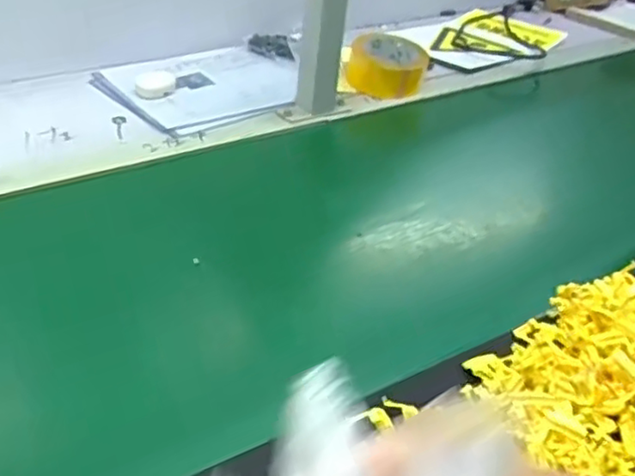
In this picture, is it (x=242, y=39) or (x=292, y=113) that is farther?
(x=242, y=39)

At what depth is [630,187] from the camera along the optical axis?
1.438 m

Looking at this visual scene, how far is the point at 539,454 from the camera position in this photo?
0.399 m

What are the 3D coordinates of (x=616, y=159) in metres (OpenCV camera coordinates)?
(0.631, -0.166, 1.418)

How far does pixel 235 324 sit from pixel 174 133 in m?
0.372

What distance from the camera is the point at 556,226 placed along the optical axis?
1676 millimetres

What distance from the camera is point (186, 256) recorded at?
0.965 metres

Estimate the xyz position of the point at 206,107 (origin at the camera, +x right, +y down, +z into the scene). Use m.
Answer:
(-0.142, -0.166, 0.836)

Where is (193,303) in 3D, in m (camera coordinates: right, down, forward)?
(-0.192, 0.102, 1.012)

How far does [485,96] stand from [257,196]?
0.489 m

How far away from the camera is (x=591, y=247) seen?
1.674 m

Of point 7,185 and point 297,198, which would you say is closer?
point 7,185

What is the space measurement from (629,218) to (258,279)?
948 millimetres

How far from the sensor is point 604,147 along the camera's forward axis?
141.3 cm

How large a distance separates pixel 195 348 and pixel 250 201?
267 mm

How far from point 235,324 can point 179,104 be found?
0.367 metres

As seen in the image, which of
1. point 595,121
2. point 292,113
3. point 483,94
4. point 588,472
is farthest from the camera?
point 595,121

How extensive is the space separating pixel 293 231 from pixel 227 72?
0.250 metres

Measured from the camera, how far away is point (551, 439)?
40.9cm

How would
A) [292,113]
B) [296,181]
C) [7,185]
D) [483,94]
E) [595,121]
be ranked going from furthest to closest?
[595,121] → [483,94] → [296,181] → [292,113] → [7,185]

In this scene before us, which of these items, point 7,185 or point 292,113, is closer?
point 7,185

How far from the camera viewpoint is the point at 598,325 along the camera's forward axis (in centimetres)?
48.9

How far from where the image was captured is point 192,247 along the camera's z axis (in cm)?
96.2
